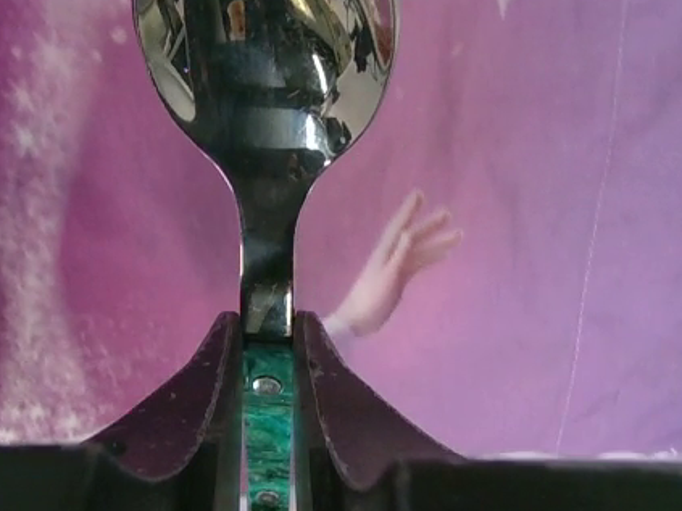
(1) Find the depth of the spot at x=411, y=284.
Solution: 172 mm
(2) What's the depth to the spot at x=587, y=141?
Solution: 154 mm
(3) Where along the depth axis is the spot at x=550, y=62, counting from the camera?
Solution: 143 mm
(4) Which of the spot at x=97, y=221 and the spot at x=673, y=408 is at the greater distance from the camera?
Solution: The spot at x=673, y=408
